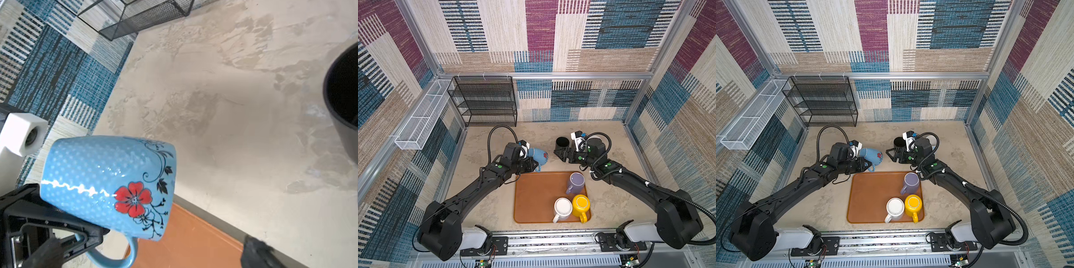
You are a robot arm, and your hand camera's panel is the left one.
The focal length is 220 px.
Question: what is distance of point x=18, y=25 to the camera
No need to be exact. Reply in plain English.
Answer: Approximately 54 cm.

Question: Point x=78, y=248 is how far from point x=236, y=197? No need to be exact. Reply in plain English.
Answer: The distance is about 20 cm.

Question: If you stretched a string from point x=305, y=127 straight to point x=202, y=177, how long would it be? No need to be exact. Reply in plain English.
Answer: Roughly 15 cm.

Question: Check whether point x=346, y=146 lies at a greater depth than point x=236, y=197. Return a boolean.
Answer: false

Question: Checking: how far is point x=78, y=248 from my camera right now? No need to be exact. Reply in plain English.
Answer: I'd estimate 19 cm.

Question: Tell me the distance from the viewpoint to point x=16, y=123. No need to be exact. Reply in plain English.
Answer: Roughly 17 cm.

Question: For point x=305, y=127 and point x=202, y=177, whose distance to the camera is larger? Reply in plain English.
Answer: Probably point x=202, y=177.

